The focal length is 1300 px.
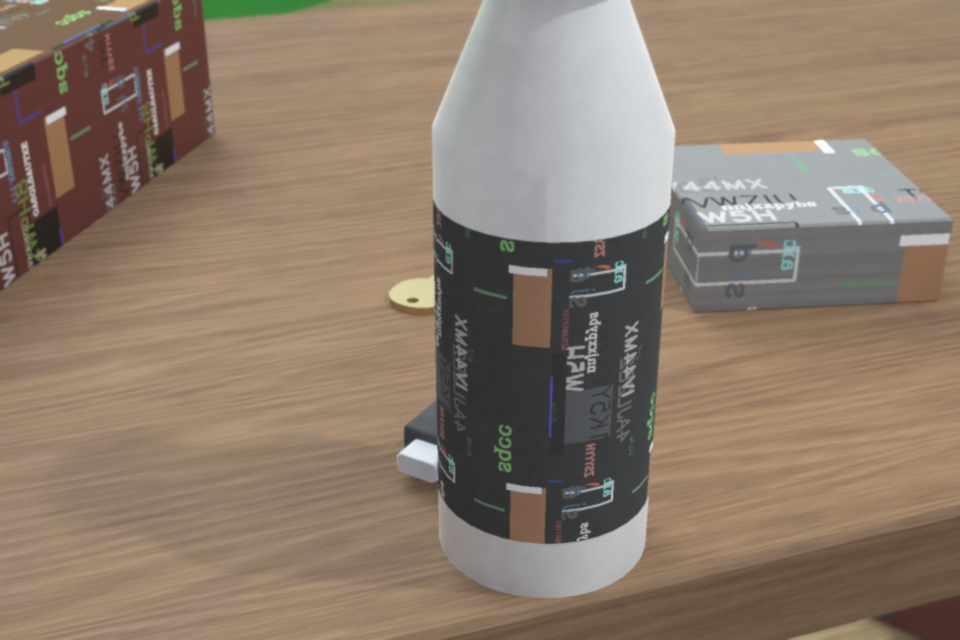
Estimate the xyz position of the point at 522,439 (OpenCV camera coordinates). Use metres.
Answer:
(0.009, 0.025, 0.270)

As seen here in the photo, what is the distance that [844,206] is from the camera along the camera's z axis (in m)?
0.413

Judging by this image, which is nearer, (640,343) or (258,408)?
(640,343)

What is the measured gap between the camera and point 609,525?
0.284 meters

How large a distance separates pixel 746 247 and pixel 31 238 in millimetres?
236

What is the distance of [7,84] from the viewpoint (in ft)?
1.357

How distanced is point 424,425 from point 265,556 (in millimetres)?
54

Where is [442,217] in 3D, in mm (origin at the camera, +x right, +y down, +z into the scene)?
(-8, -21, 261)

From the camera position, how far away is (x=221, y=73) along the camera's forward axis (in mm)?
642

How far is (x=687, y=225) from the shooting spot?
0.412 metres

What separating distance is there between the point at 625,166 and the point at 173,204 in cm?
28.6

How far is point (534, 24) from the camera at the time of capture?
9.45 inches

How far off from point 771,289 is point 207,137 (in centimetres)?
26.3

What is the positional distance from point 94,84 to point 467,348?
0.835ft

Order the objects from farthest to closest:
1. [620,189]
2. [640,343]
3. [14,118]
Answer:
[14,118] → [640,343] → [620,189]

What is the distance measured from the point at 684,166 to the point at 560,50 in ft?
0.698

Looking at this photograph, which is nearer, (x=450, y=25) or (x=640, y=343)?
(x=640, y=343)

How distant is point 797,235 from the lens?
1.318 feet

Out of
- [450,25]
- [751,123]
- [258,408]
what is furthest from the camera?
[450,25]

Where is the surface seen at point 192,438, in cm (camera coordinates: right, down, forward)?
(-7.7, 3.2, 34.6)

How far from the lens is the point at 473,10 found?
0.753 metres

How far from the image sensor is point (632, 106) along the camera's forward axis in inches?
9.67
